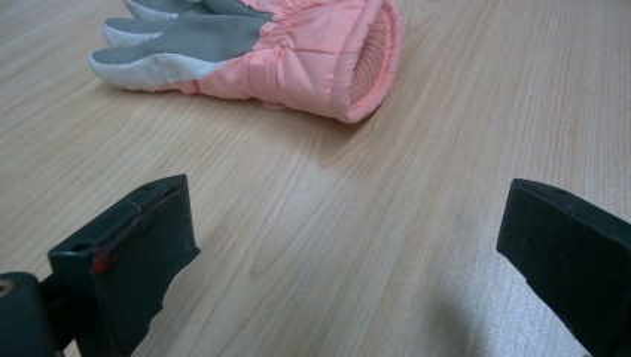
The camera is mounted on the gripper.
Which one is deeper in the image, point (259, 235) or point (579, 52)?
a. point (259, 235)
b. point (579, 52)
b
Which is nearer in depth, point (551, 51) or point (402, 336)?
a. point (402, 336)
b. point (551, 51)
a
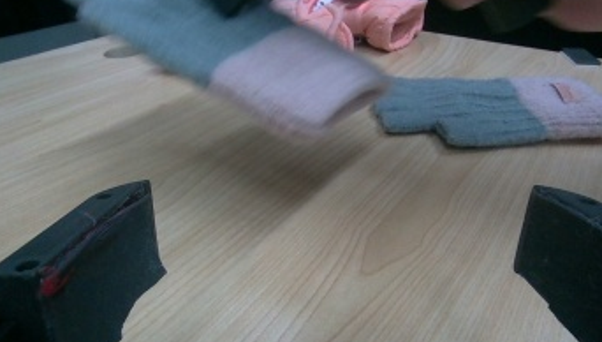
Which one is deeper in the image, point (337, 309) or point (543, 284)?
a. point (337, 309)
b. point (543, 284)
a
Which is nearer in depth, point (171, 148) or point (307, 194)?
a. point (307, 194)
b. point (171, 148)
a
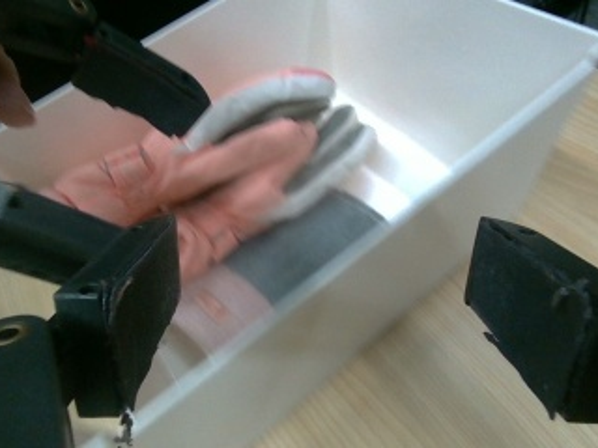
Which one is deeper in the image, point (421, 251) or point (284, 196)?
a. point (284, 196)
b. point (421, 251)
a
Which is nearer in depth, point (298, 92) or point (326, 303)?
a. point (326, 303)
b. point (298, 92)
a
